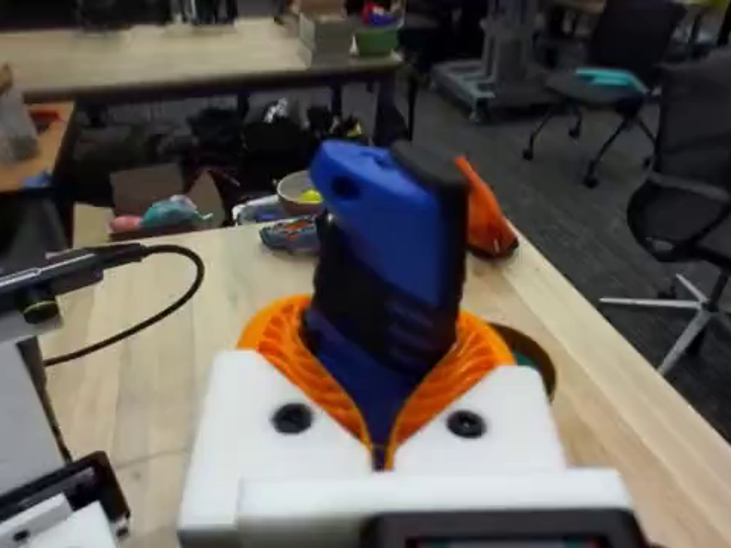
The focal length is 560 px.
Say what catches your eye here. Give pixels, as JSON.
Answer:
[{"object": "screwdriver", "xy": [390, 259]}]

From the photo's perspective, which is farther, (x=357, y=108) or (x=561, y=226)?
(x=357, y=108)

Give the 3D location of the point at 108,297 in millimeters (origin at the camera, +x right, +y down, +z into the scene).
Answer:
(-364, 33, 791)

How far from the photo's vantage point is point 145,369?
2.237 feet

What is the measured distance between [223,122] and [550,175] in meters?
1.804

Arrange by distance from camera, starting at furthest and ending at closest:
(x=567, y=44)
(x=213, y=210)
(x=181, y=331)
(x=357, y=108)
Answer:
(x=567, y=44), (x=357, y=108), (x=213, y=210), (x=181, y=331)

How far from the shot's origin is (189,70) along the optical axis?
213.1 centimetres

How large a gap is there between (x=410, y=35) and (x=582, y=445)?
4.146 m

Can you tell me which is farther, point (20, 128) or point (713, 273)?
point (713, 273)

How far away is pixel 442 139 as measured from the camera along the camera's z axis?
11.571 ft

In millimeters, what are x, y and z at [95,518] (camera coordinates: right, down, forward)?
(-161, 146, 335)

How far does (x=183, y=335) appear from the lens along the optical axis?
0.732 m

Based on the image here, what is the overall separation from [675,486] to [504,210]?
232.1 cm

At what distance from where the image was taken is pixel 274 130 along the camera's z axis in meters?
2.687

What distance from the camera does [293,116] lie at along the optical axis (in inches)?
110.99

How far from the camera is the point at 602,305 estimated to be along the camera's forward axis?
2.119 metres

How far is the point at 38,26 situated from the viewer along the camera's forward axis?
10.961 ft

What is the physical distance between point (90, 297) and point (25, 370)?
490mm
